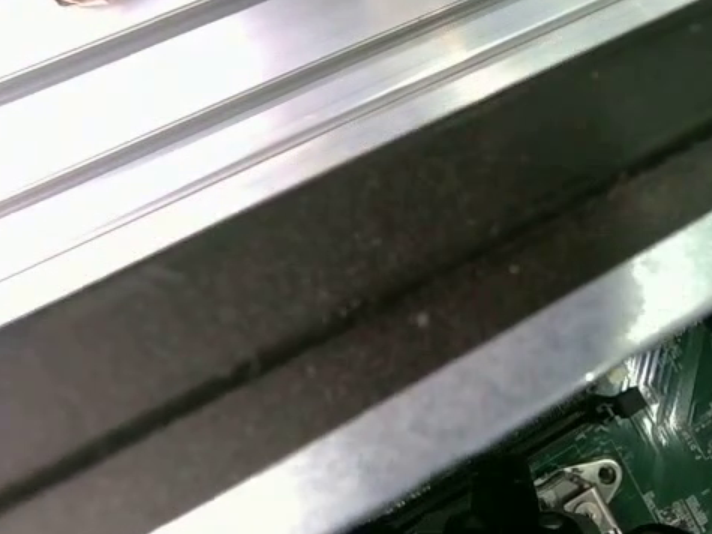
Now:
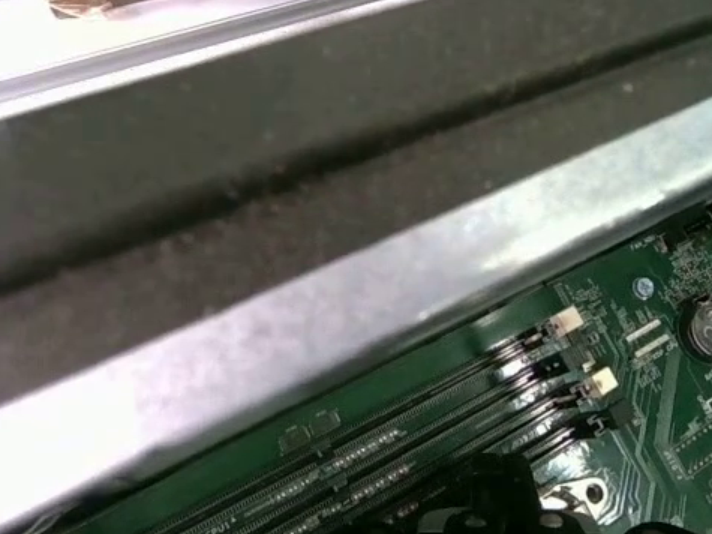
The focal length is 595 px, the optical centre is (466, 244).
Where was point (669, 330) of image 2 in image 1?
hidden
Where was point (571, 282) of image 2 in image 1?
hidden
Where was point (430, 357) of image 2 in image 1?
hidden
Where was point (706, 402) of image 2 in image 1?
out of view
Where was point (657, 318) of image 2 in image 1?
hidden
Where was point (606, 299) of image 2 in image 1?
hidden
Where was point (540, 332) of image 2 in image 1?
hidden
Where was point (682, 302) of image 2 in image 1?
hidden
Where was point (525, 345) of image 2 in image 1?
hidden
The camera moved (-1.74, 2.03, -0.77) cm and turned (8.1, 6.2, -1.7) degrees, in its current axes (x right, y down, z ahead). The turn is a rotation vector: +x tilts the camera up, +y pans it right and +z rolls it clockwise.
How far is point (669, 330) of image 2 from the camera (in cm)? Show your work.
In image 1: hidden, so can't triangulate
Depth by eye ~ 20.5 cm
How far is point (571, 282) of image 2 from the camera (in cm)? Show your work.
In image 1: hidden, so can't triangulate
Depth by eye ~ 20.2 cm
